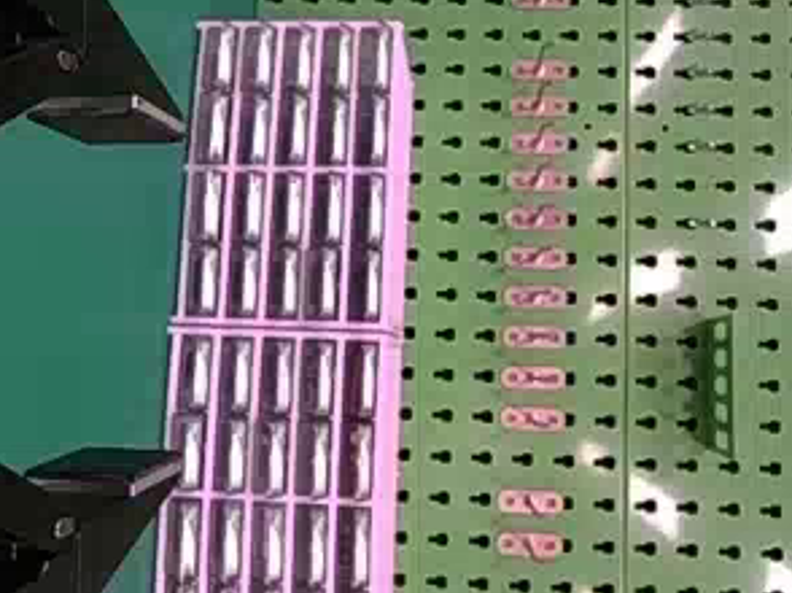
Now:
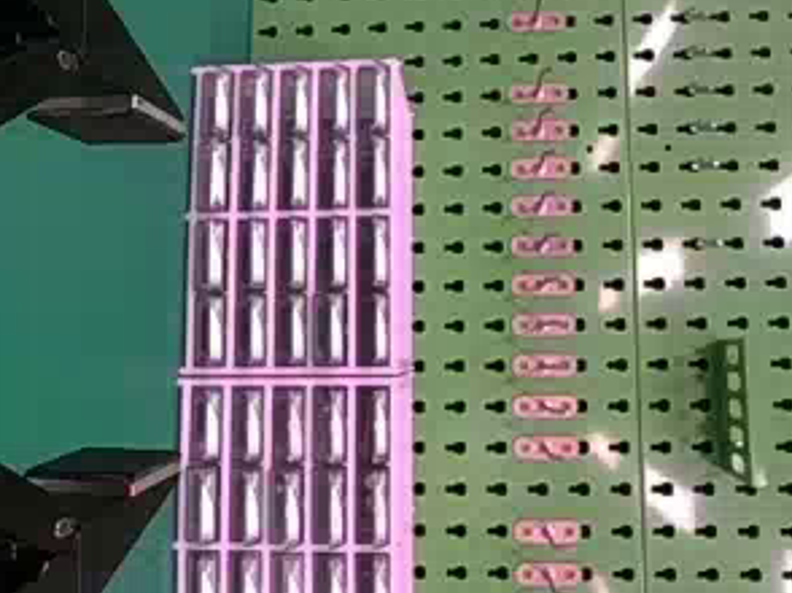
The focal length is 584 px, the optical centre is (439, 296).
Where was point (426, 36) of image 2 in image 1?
[431, 9]
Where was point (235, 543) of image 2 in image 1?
[218, 491]
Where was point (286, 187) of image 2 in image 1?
[286, 142]
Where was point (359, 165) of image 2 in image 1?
[359, 125]
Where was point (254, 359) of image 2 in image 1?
[245, 311]
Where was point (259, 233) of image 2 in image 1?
[257, 186]
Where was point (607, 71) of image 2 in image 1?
[608, 52]
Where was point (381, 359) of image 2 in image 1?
[371, 315]
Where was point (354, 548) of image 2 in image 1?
[336, 501]
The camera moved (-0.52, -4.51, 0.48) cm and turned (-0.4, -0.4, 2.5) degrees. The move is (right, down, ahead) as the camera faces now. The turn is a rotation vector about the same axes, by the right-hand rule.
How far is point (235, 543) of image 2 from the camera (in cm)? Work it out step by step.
Same point in image 1: (218, 491)
Lens distortion: small
Without the rotation = (218, 491) rotated by (0.4, 0.4, -2.5) degrees = (232, 495)
Shift in y = 495 − 543 = -48 px
Pixels from centre = 495 − 296 = 199 px
Depth = (focal length × move down − pixels from centre × move ahead) / shift = (584 × (-4.51) − 199 × 0.48) / (-48) = (-2633.84 − 95.52) / (-48) = -2729.36 / (-48) = 56.9 cm
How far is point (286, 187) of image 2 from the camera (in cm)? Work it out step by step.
Same point in image 1: (286, 142)
Lens distortion: small
Without the rotation = (286, 142) rotated by (0.4, 0.4, -2.5) degrees = (283, 145)
Shift in y = 145 − 187 = -42 px
Pixels from centre = 145 − 296 = -151 px
Depth = (focal length × move down − pixels from centre × move ahead) / shift = (584 × (-4.51) − (-151) × 0.48) / (-42) = (-2633.84 − (-72.48)) / (-42) = -2561.36 / (-42) = 61.0 cm
